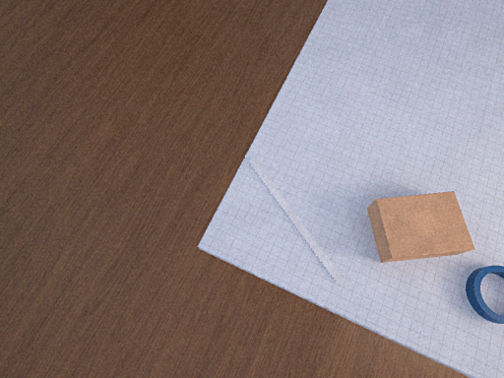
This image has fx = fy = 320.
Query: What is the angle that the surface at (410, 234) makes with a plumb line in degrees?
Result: 90 deg
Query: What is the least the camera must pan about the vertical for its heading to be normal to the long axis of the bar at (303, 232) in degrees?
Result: 57 deg
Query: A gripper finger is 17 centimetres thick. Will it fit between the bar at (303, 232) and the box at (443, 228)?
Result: no
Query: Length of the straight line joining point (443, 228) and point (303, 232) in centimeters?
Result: 25 centimetres
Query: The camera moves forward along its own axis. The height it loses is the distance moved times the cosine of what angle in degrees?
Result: 22 deg
